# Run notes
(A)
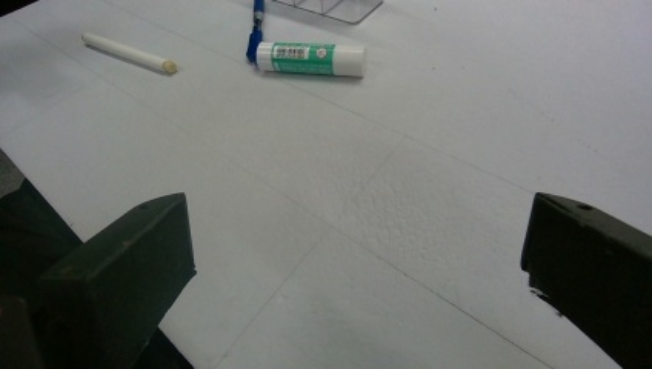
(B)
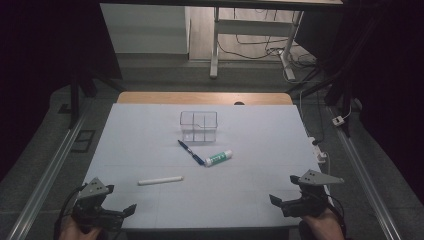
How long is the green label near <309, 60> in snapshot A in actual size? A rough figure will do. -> approximately 2 in
